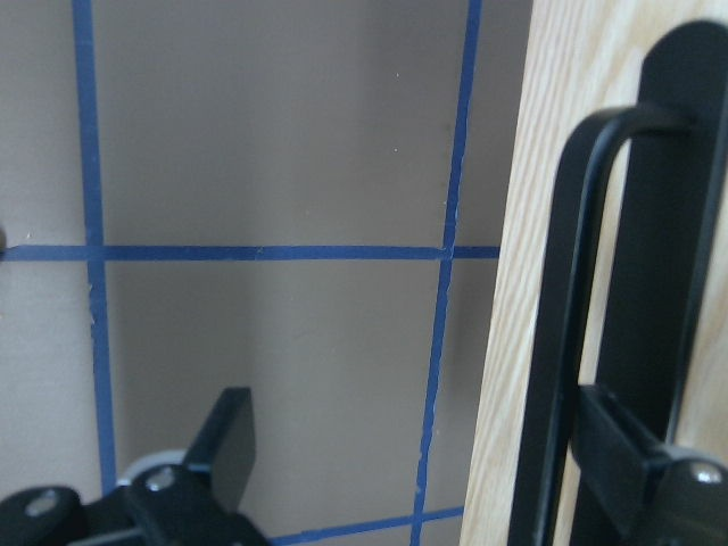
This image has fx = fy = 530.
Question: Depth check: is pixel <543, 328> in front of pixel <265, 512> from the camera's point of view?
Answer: Yes

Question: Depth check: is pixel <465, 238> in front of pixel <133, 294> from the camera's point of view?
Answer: No

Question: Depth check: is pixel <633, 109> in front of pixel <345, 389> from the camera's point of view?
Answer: Yes

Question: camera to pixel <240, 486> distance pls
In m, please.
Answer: 0.129 metres

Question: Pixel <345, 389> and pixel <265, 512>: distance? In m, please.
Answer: 0.118 metres

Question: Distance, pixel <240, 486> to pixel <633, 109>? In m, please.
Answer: 0.134 metres

